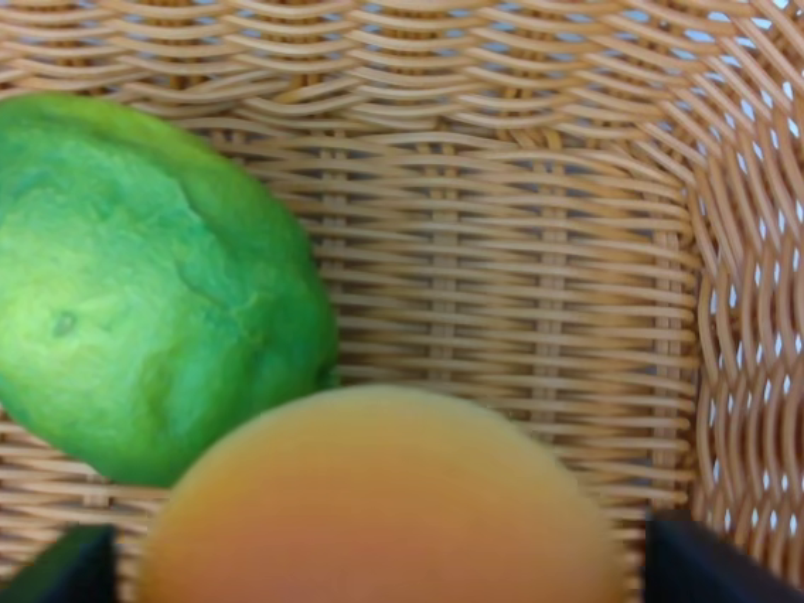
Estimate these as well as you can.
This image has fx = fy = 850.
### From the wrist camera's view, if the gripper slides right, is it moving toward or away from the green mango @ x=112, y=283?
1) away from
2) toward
1

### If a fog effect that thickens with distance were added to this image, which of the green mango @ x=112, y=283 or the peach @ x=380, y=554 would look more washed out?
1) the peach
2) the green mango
2

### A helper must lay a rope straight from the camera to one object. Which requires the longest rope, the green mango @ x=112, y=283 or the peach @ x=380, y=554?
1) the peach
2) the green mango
2

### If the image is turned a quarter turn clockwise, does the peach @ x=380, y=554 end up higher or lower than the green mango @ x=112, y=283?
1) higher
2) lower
2

